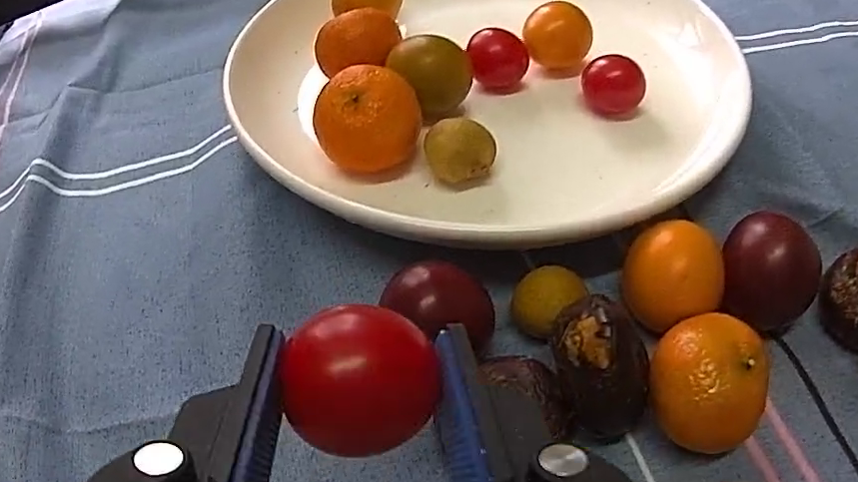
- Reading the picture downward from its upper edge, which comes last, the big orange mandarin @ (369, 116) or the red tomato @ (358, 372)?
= the red tomato
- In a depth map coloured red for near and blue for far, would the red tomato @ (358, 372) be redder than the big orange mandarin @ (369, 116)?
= yes
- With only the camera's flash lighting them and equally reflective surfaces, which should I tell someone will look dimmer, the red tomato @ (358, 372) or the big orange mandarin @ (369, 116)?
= the big orange mandarin
